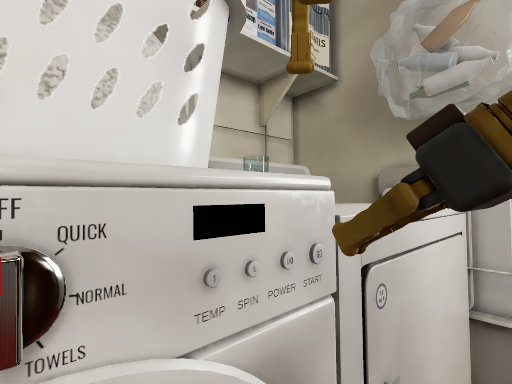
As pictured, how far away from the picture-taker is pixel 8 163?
0.17 m

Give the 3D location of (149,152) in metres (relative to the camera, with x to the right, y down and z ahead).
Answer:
(-0.108, -0.040, 0.283)

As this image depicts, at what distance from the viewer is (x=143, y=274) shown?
0.697 ft

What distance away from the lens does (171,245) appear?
22.8 centimetres

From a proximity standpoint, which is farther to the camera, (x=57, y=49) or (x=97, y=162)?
(x=57, y=49)

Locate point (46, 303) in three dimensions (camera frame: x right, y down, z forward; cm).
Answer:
(-12.4, 6.6, 16.5)

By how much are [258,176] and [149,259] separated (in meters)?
0.14

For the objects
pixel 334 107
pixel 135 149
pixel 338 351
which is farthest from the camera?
pixel 334 107

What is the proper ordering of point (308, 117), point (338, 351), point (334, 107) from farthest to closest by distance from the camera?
point (308, 117), point (334, 107), point (338, 351)

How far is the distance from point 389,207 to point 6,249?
23.8 centimetres

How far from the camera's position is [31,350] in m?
0.17

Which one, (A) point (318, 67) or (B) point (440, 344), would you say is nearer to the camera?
(B) point (440, 344)

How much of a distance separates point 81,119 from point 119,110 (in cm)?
3.3

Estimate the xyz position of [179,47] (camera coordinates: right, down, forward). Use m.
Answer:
(-0.081, -0.153, 0.297)

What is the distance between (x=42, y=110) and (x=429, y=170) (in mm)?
287

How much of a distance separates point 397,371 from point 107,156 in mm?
596

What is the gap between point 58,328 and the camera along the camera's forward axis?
6.96 inches

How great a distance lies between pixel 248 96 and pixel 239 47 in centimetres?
31.4

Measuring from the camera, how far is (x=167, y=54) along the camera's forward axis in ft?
0.94

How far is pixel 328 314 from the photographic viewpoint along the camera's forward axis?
14.42 inches

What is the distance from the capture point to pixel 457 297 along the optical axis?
31.09 inches

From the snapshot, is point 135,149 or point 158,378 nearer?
point 158,378

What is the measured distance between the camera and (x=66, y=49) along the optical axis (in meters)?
0.23
